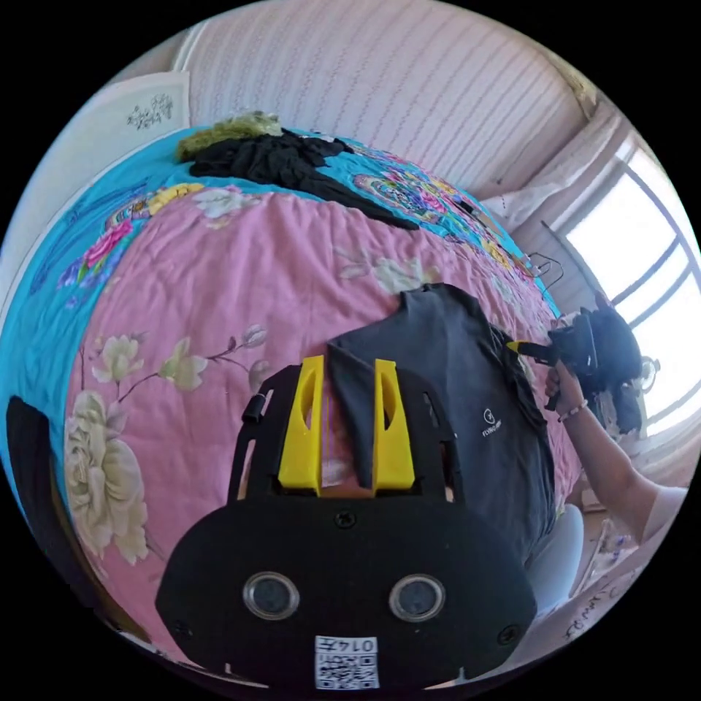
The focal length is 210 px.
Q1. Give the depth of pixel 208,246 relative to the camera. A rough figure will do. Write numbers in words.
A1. Two hundred eighteen millimetres

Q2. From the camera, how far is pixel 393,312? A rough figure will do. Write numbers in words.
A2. Two hundred eighty-four millimetres

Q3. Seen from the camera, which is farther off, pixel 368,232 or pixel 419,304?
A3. Pixel 368,232

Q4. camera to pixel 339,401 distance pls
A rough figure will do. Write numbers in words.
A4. Two hundred three millimetres

